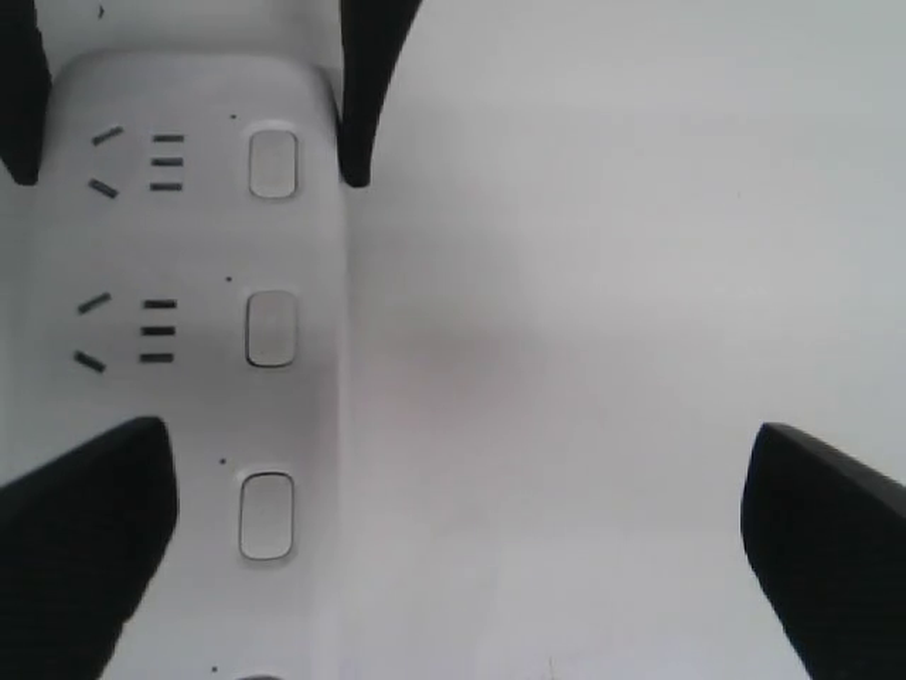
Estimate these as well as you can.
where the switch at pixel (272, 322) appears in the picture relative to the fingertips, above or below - above
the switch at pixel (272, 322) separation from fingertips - 7.0 centimetres
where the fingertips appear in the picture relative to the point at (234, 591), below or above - above
